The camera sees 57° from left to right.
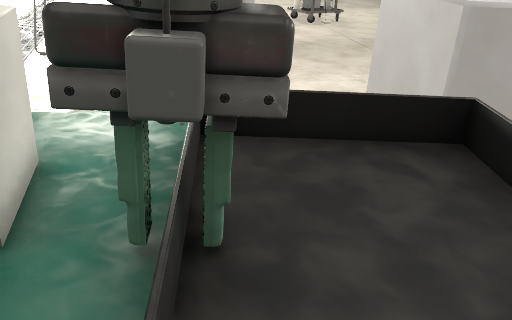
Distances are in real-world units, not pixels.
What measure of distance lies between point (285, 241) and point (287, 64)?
120 mm

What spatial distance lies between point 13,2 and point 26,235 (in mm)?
6904

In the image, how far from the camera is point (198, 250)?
279mm

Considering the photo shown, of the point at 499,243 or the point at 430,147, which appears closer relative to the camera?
the point at 499,243

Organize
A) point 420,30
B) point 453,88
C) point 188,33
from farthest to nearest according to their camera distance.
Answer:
point 420,30, point 453,88, point 188,33

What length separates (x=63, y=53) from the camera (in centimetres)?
21.0

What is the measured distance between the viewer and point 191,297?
0.242m

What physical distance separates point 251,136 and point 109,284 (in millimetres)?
223

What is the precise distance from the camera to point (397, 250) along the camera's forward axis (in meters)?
0.291

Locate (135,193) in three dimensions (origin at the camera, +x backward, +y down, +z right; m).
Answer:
(-0.256, 0.018, -0.065)

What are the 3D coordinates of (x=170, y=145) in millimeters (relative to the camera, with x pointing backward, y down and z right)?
(-424, -13, -76)

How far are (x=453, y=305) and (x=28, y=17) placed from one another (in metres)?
5.856

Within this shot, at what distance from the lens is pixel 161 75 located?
0.195 m

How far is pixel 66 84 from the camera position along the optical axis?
8.52 inches

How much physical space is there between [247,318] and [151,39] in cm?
13.7

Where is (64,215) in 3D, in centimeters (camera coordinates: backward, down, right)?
(-31.1, 3.6, -12.5)

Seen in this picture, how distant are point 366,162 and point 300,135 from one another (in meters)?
0.071

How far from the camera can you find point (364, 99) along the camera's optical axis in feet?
1.423

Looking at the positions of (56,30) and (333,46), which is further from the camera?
(333,46)

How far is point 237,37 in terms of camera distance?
0.210 meters

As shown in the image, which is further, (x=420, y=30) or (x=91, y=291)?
(x=420, y=30)

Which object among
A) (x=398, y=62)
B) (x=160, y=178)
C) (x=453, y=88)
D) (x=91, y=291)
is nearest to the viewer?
(x=91, y=291)

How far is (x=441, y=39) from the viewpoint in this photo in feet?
5.079
